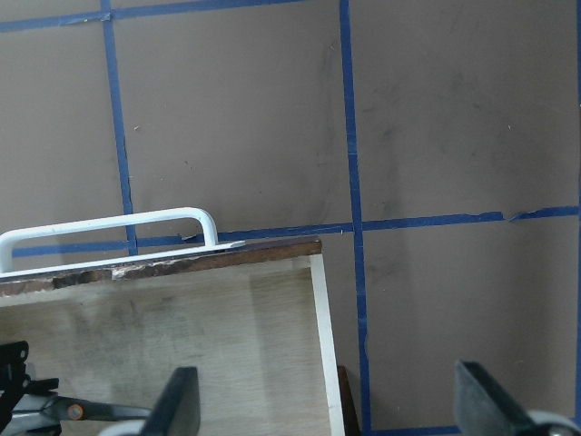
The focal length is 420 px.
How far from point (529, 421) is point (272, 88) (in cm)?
37.5

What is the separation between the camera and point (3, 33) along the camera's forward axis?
0.426 metres

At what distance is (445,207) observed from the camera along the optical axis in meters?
0.438

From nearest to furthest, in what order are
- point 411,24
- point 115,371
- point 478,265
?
point 115,371
point 411,24
point 478,265

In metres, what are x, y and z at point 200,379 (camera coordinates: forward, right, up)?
(0.340, -0.074, -0.129)

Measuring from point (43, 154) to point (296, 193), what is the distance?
26.9 centimetres

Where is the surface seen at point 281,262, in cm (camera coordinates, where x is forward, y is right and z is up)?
(29.3, -0.7, -2.9)

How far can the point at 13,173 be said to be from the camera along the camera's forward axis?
1.457ft

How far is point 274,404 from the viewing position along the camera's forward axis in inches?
13.37

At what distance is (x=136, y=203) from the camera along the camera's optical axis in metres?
0.445

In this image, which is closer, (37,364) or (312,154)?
(37,364)

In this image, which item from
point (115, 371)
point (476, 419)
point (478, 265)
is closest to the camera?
point (476, 419)

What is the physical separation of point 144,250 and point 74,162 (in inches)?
4.60

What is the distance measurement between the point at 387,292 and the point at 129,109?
33.0 centimetres

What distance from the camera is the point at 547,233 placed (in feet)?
1.438

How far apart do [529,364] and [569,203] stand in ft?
0.582

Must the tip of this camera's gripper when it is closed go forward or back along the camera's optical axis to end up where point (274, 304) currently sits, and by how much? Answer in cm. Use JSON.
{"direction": "forward", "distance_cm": 17.6}

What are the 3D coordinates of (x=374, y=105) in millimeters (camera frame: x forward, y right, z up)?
(427, 84, 115)

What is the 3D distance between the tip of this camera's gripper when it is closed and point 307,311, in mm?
176

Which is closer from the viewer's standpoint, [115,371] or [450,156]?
[115,371]

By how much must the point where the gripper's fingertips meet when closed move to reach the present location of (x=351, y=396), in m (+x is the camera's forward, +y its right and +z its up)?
(0.305, 0.054, -0.137)

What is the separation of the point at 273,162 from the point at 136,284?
182 mm

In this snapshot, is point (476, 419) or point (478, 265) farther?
point (478, 265)

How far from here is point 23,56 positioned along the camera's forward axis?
429mm

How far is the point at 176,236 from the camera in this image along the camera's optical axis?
44.8 cm

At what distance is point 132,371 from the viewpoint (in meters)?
0.340

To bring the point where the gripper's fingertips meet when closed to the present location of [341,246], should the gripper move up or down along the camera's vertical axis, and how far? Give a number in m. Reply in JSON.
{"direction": "up", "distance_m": 0.029}
